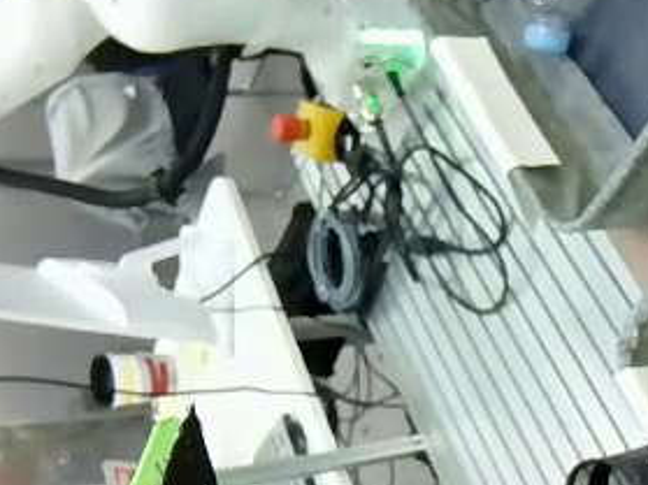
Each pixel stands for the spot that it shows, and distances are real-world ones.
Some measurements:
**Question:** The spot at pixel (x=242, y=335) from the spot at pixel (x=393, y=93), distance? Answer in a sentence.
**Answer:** The straight-line distance between the spot at pixel (x=242, y=335) and the spot at pixel (x=393, y=93) is 16.0 in.

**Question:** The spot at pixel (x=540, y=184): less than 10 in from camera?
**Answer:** no

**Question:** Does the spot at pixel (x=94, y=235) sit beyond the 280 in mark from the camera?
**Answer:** no

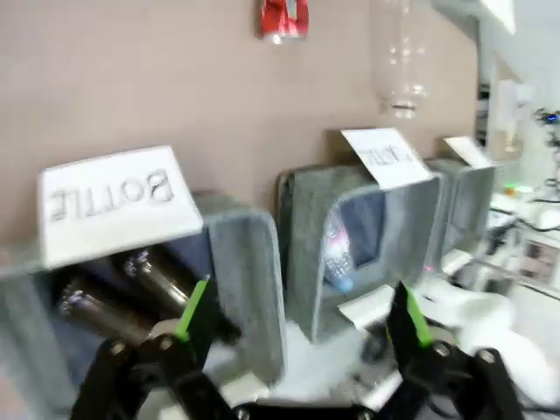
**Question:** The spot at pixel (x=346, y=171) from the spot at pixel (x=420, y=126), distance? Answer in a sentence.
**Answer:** The straight-line distance between the spot at pixel (x=346, y=171) and the spot at pixel (x=420, y=126) is 11.7 in.

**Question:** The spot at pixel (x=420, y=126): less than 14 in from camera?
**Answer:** no

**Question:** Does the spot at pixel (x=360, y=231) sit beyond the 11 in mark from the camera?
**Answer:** yes

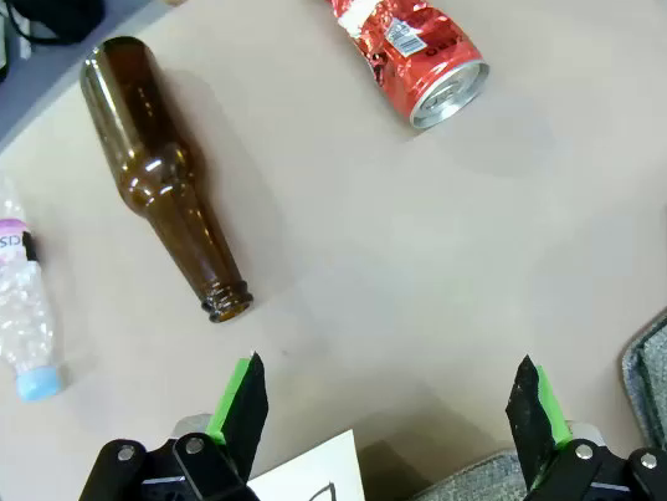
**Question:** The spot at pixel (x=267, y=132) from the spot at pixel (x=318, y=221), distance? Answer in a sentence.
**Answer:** The straight-line distance between the spot at pixel (x=267, y=132) and the spot at pixel (x=318, y=221) is 2.5 in.

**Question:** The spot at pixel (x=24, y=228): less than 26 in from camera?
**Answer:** yes

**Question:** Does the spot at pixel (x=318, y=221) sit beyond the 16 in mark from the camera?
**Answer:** no

